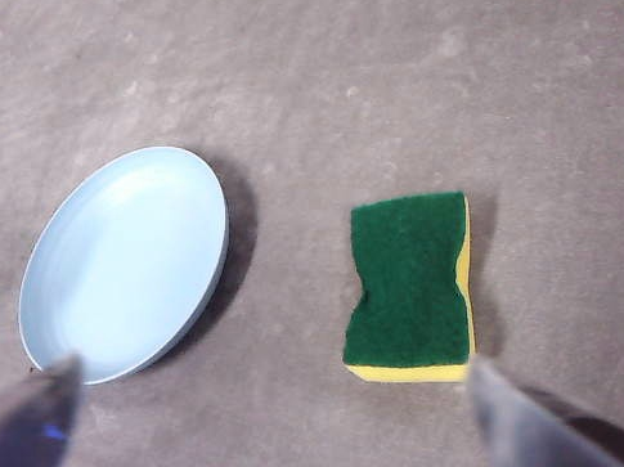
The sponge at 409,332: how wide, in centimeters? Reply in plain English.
Edge to edge, the sponge at 409,332 spans 5.6 cm.

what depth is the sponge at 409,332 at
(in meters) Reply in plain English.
From the lens, the sponge at 409,332 is about 0.303 m away.

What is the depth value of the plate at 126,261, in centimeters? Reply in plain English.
The z-distance from the camera to the plate at 126,261 is 47.3 cm.

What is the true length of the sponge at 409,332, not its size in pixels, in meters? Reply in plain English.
The longest measurement of the sponge at 409,332 is around 0.103 m.

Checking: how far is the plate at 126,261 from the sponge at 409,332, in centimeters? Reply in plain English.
The plate at 126,261 and the sponge at 409,332 sit about 25.9 cm from each other.

